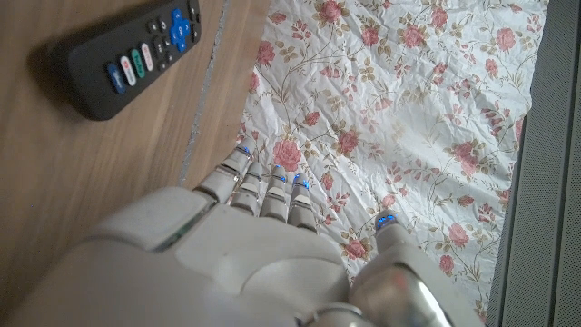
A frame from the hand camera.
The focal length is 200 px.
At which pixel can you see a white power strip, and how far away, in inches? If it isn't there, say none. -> none
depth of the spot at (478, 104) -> around 22.8 inches
